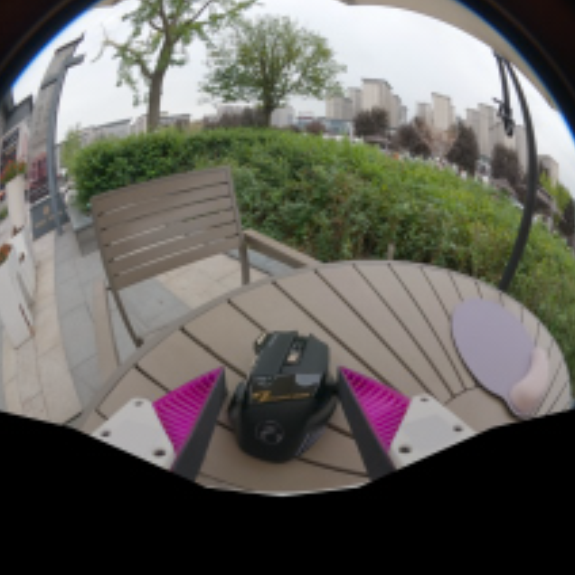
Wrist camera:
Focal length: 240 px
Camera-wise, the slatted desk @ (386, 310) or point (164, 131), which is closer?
the slatted desk @ (386, 310)

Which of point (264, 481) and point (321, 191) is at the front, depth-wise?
point (264, 481)

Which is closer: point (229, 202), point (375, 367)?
point (375, 367)

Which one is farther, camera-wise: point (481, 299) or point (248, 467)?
point (481, 299)

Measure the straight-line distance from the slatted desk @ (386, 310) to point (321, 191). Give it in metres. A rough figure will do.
around 1.72 m

